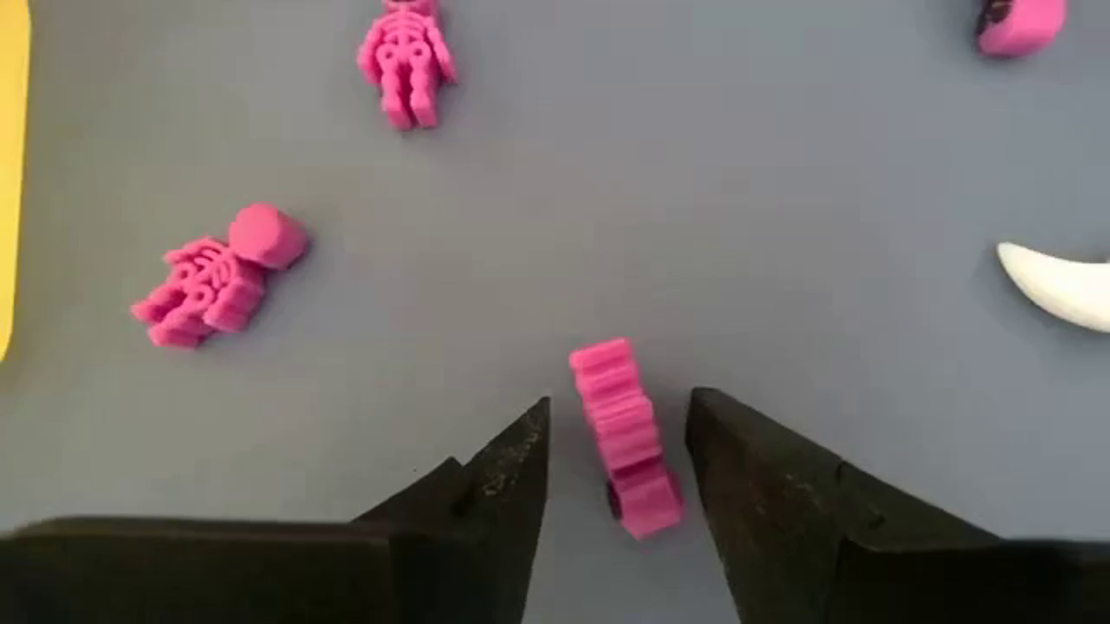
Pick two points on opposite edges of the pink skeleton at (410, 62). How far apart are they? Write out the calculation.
Physical size: about 1.9 cm
Endpoints: (364, 76), (449, 51)
Size in pixels = sqrt((449 - 364)^2 + (76 - 51)^2) = 89 px
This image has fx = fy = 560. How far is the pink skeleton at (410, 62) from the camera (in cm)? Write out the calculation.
Distance from the camera = focal length * physical size / size in pixels = 560 * 1.9 / 89 = 12.0 cm
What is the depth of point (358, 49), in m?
0.128
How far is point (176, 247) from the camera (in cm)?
12.2
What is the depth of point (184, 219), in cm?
12.3
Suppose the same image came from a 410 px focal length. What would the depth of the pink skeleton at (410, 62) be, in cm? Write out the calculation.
Distance from the camera = focal length * physical size / size in pixels = 410 * 1.9 / 89 = 8.8 cm
